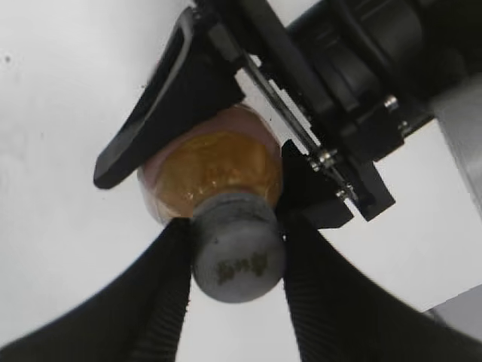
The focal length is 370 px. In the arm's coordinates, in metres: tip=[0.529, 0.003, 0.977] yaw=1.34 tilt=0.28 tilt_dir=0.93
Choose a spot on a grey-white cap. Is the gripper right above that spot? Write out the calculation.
Grey-white cap: pixel (237, 257)
Where the gripper would land: (239, 244)
Error right in the picture ≈ -0.005 m
Error up in the picture ≈ 0.009 m (measured in the arm's xy plane; from this camera angle, the point appears below the landing spot)
Picture right, in the arm's axes = (cos(yaw), sin(yaw)) = (cos(1.34), sin(1.34)) = (0.229, 0.973)
Picture up, in the arm's axes = (-sin(yaw), cos(yaw)) = (-0.973, 0.229)
Move = error right · picture right + error up · picture up = -0.005 · (0.229, 0.973) + 0.009 · (-0.973, 0.229) = (-0.010, -0.003) m
New position = tip + move = (0.529, 0.003) + (-0.010, -0.003) = (0.519, 0.000) m
Length of the move = √((-0.010)² + (-0.003)²) = 0.010 m
Lined up (within 0.02 m)? 0.010 < 0.02, so yes
